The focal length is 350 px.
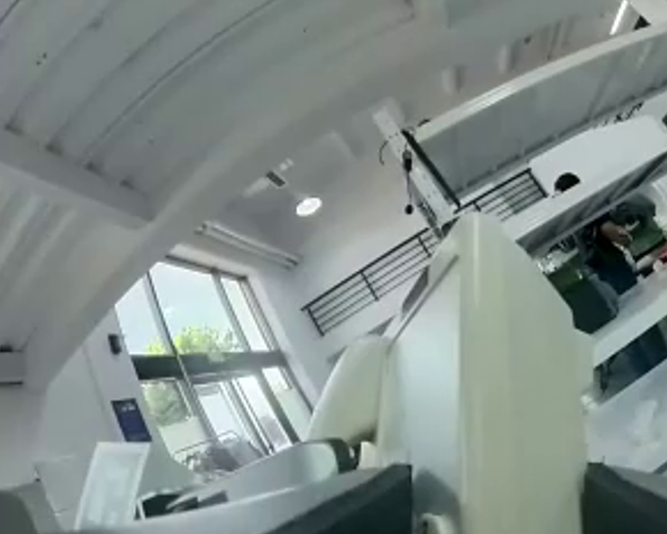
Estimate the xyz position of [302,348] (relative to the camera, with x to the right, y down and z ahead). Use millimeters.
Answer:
(-685, 1668, 7474)

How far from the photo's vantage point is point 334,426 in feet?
0.60

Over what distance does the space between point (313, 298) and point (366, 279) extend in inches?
49.17

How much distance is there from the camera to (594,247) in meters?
1.55

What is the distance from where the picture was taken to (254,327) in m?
7.27

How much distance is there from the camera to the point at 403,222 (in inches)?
291.13

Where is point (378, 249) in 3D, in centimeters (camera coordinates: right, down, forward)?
(93.2, -37.5, 756.4)

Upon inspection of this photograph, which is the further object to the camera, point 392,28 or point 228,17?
point 392,28

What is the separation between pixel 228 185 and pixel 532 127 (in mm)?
1649

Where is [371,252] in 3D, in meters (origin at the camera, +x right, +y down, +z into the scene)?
(0.792, -0.325, 7.620)

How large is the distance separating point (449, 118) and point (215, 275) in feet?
22.02

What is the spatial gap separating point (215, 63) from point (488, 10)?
1477 mm

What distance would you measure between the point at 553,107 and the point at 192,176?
1914 millimetres

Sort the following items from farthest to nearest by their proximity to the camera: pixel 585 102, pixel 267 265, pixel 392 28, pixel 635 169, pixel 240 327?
pixel 267 265
pixel 240 327
pixel 392 28
pixel 585 102
pixel 635 169

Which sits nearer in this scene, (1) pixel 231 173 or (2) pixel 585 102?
(2) pixel 585 102

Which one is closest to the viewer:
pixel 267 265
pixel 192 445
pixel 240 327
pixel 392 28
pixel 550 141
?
pixel 550 141

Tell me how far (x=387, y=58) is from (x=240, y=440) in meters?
4.32

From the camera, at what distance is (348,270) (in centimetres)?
779.4

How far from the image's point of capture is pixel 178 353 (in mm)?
5055

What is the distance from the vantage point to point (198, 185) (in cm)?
207.8

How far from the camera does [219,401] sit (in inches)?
205.86

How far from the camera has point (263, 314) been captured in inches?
300.78

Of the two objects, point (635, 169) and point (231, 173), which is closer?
point (635, 169)
